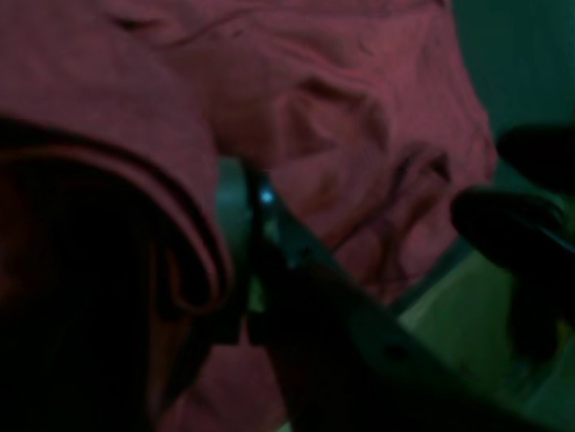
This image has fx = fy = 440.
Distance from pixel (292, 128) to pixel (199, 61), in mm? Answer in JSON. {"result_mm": 57}
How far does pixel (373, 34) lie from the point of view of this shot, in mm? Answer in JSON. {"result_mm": 261}
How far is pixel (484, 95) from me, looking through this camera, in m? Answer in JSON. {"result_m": 0.376}
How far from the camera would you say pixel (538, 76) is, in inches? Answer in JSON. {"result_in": 17.7}
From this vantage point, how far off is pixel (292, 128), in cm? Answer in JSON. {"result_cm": 21.5}
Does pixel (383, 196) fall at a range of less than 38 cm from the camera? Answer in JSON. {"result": true}
